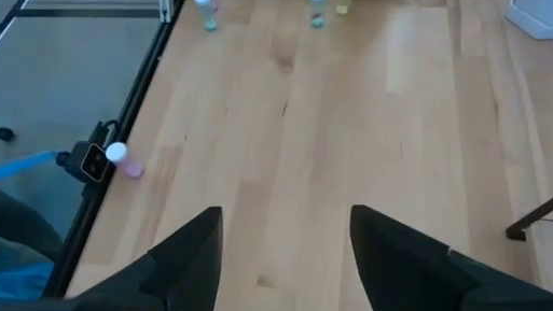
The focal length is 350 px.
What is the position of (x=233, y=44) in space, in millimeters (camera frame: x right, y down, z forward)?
(-75, -190, 605)

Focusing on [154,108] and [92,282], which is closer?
[92,282]

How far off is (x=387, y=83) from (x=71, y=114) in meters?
1.615

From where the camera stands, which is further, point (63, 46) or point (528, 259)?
point (63, 46)

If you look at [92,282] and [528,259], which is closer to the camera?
[528,259]

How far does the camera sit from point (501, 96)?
501 mm

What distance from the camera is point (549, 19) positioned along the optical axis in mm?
516

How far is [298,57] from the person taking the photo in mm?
573

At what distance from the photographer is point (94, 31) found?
195.3 centimetres

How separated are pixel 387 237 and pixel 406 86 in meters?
0.480

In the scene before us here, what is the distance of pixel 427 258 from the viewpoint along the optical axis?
7.4 cm

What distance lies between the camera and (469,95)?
0.506 meters

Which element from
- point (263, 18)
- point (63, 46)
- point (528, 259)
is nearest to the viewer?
point (528, 259)

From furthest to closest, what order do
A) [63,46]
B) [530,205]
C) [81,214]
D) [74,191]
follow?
1. [63,46]
2. [74,191]
3. [81,214]
4. [530,205]

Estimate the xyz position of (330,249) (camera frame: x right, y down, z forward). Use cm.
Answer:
(6.3, 11.1, 41.8)

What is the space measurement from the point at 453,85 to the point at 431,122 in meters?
0.073

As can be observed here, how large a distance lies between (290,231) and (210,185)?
12.6 centimetres

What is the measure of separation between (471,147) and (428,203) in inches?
4.00

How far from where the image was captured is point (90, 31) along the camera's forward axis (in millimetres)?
1957

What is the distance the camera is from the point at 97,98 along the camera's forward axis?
168.9 cm

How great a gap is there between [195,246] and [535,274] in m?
0.397

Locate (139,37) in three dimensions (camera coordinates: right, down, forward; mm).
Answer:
(-742, -642, 1878)

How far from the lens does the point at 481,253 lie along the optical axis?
400 millimetres
